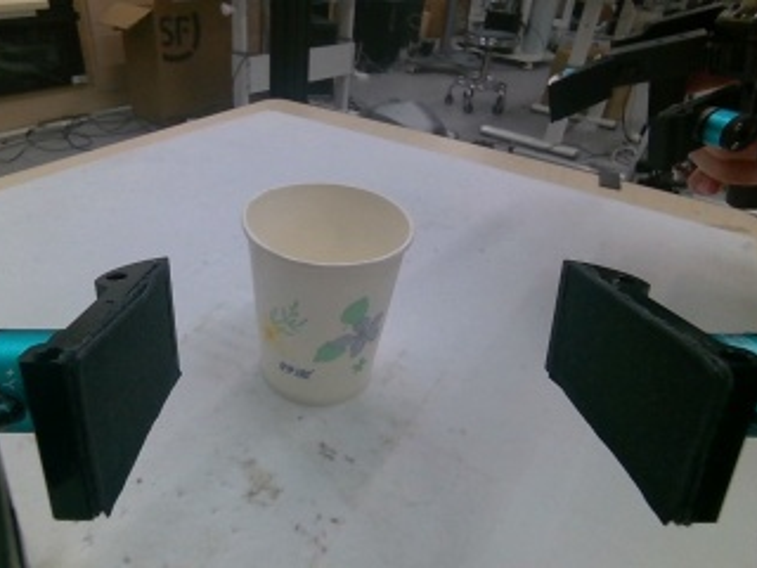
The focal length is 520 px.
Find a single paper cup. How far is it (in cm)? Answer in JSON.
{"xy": [325, 289], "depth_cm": 19.4}
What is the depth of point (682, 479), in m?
0.066
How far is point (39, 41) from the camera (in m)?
2.321
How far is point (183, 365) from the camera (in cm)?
25.0
